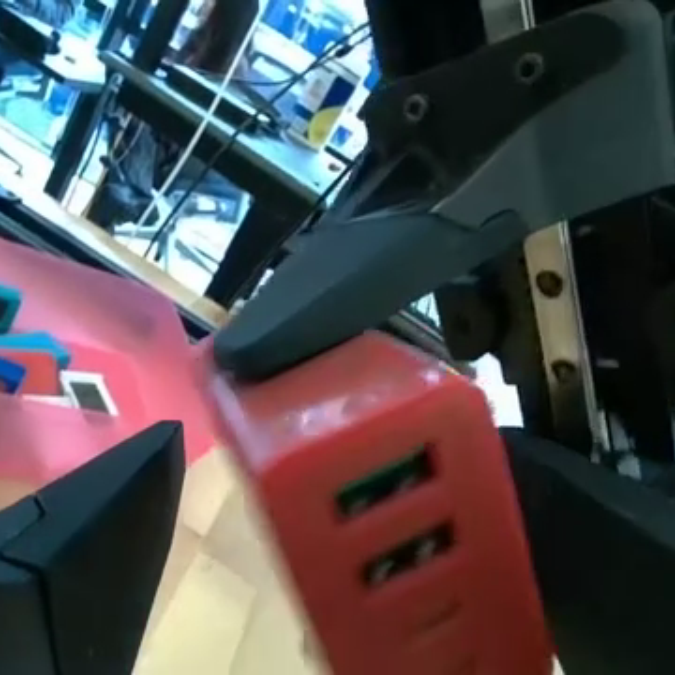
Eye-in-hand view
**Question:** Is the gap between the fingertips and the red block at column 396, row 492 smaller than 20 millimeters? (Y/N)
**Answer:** N

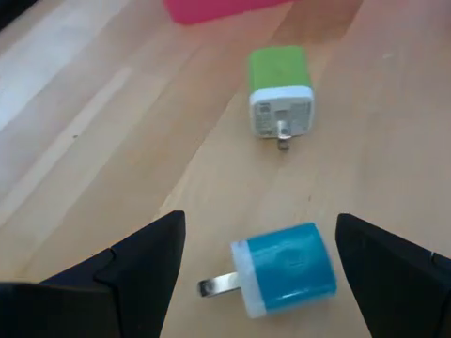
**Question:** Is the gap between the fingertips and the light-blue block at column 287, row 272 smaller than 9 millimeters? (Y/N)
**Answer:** N

